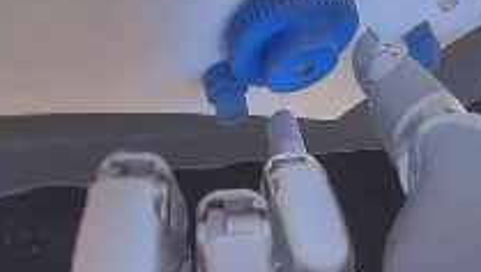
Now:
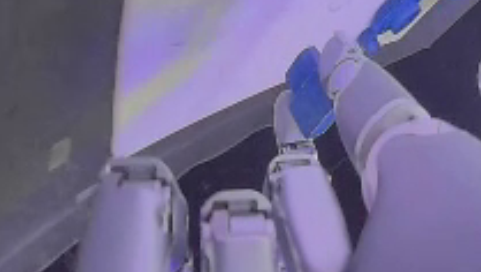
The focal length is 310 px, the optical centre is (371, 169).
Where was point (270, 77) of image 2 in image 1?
out of view
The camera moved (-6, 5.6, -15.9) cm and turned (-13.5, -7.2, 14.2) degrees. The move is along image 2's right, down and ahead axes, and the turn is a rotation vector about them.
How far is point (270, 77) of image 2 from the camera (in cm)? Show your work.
Same point in image 1: out of view, so can't triangulate
Depth by eye ~ 22.8 cm
